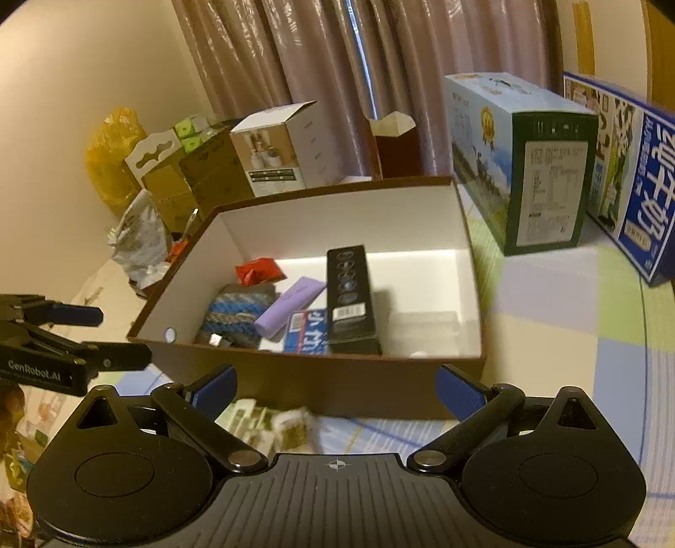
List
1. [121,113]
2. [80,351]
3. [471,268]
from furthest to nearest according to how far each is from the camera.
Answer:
[121,113] > [471,268] > [80,351]

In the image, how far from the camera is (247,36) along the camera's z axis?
1.144m

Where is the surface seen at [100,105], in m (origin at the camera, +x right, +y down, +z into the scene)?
(-1.232, -0.970, 1.075)

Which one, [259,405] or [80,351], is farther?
[259,405]

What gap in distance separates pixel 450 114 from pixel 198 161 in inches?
38.40

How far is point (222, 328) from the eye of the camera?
39.7cm

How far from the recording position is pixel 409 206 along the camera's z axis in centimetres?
38.5

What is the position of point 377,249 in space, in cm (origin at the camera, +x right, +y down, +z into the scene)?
(5.8, -6.1, 44.8)

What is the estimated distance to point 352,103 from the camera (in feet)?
4.178

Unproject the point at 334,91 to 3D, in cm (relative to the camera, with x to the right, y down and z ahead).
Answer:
(-1.3, -95.5, 129.1)

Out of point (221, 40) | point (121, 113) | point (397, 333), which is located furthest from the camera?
point (221, 40)

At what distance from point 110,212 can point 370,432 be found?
1752 mm

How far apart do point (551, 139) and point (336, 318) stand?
308 millimetres

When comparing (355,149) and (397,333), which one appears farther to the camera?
(355,149)

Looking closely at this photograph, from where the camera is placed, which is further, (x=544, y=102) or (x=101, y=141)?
(x=101, y=141)

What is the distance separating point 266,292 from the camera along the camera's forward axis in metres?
0.422

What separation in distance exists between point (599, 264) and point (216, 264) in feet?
1.846

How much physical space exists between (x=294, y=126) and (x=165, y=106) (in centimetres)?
154.6

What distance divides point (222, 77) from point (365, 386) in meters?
1.956

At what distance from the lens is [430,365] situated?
0.197m

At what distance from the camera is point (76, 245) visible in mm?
1220

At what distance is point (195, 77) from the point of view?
4.863ft

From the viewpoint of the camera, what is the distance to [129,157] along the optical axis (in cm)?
112.0
